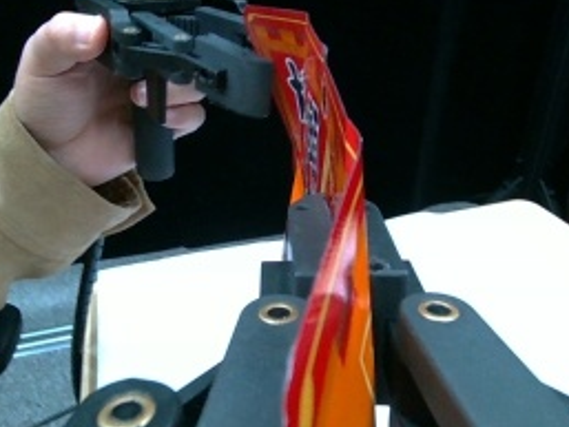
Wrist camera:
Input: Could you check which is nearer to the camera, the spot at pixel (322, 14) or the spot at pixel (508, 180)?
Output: It looks like the spot at pixel (322, 14) is nearer.
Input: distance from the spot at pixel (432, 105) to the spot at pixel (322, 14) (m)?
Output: About 0.45 m, straight-line.
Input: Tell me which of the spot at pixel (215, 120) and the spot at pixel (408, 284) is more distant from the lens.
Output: The spot at pixel (215, 120) is further.
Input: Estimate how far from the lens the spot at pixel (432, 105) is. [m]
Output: 1.39 m from the camera.
